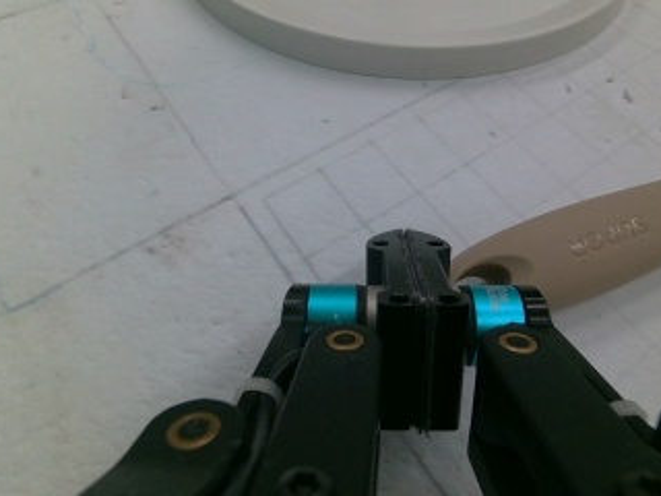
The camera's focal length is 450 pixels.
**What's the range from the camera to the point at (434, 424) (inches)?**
About 3.1 inches from the camera.

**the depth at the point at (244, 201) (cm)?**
About 13.5 centimeters from the camera.

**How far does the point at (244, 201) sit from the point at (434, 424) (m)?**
About 0.085 meters, straight-line.

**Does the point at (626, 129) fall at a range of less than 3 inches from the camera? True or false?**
false

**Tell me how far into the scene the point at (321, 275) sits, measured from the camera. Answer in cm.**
The camera is 12.2 centimeters from the point at (321, 275).

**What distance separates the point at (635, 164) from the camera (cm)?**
13.7 centimeters or so.

